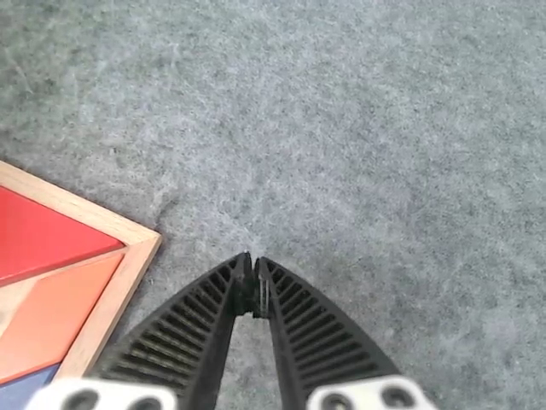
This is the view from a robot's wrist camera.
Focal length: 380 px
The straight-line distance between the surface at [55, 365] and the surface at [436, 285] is 0.178 meters.
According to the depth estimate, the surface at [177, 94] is 0.209 meters from the camera.
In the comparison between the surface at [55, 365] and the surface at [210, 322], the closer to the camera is the surface at [210, 322].
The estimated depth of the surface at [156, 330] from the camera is 0.094 meters.
